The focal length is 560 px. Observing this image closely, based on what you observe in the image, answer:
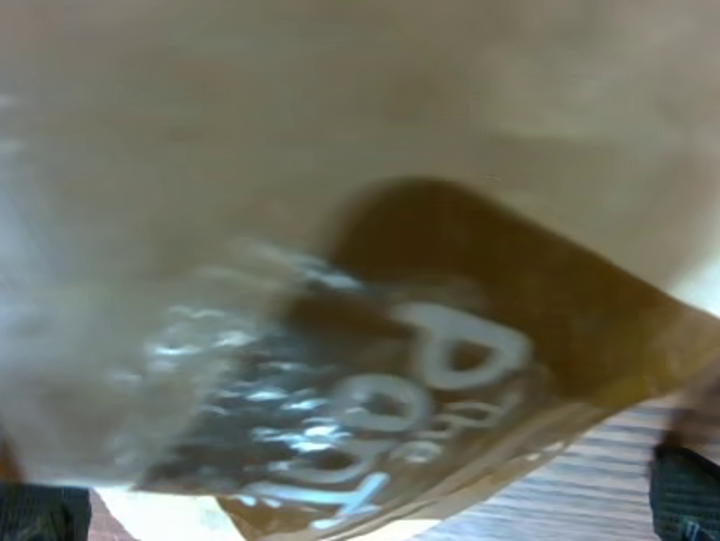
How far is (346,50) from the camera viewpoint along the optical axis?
0.066 meters

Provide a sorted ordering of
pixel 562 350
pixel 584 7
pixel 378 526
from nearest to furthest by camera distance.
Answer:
pixel 584 7, pixel 562 350, pixel 378 526

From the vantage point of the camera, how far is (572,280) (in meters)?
0.078

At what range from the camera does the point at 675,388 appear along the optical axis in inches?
3.37

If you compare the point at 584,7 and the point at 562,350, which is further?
the point at 562,350

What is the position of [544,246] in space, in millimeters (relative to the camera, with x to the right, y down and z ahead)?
(25, -3, 76)

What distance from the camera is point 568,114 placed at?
0.067 metres

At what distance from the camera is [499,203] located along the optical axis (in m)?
0.073

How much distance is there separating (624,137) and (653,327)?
3.0 centimetres

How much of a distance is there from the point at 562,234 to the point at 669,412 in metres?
0.038

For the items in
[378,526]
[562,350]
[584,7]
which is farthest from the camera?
[378,526]

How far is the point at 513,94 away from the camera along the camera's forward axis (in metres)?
0.066

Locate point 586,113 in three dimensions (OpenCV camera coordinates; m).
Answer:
(0.027, -0.019, 0.066)

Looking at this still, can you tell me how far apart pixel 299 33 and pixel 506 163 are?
0.030 m

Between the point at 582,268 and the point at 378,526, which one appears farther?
the point at 378,526

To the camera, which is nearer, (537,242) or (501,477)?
(537,242)

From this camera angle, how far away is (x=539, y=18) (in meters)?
0.061

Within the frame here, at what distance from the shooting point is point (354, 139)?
0.236ft

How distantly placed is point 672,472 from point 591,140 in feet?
0.187

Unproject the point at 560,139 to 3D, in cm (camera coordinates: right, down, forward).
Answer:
(2.5, -1.6, 6.8)

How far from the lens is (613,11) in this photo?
60 millimetres

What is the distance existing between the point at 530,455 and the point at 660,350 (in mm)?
29
